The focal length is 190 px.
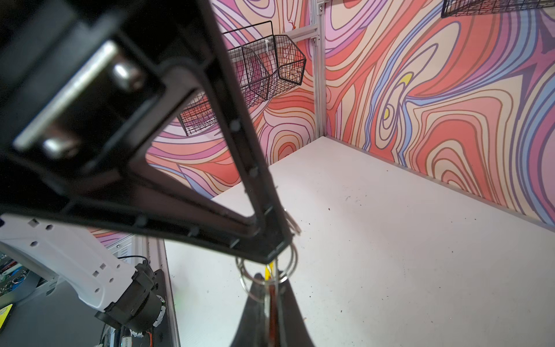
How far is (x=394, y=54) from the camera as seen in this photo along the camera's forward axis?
0.537m

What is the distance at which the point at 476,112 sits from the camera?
0.443 m

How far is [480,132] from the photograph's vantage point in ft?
1.476

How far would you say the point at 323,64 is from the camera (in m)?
0.742

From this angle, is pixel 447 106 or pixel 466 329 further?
pixel 447 106

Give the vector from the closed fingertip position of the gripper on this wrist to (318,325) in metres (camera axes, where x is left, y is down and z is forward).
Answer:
(-0.094, 0.205, 0.253)

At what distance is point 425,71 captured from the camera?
49.4 centimetres

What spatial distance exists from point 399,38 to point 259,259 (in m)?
0.670

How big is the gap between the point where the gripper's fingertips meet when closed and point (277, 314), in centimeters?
2.2

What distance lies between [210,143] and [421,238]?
2.056ft

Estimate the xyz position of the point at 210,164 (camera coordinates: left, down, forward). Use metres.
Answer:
(0.199, -0.029, 0.690)

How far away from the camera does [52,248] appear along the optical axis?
232mm

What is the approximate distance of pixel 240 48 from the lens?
0.564 meters

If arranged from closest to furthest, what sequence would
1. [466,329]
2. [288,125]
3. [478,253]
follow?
[466,329]
[478,253]
[288,125]

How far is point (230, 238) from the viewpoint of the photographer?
0.225ft

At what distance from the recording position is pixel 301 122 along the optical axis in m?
0.823

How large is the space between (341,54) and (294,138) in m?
0.328

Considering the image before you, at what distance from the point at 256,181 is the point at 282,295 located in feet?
0.149

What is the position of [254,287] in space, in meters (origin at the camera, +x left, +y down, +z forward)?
(0.005, 0.045, 0.081)

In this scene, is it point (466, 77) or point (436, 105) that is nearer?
point (466, 77)

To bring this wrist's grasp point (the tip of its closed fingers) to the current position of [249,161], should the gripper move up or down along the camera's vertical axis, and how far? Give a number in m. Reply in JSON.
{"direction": "up", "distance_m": 0.054}

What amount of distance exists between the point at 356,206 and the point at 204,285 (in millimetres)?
427

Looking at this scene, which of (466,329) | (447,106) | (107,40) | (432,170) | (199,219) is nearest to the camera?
(107,40)

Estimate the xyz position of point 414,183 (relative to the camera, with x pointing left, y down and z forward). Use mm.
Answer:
(-420, 28, 548)

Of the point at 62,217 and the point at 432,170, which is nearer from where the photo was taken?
the point at 62,217

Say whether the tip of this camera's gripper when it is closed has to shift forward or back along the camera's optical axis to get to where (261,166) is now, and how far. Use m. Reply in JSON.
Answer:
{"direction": "back", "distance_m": 0.035}

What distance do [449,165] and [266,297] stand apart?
0.673m
